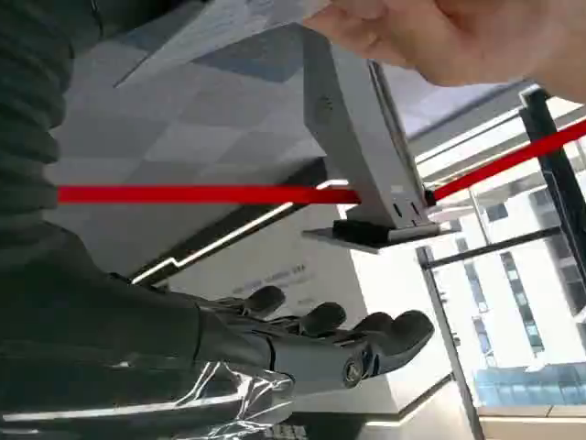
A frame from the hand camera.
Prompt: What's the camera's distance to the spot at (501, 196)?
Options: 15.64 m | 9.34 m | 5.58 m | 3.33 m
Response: 3.33 m

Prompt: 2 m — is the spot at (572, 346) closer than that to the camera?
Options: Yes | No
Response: No

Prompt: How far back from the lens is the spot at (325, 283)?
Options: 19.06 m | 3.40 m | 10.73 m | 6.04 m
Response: 3.40 m

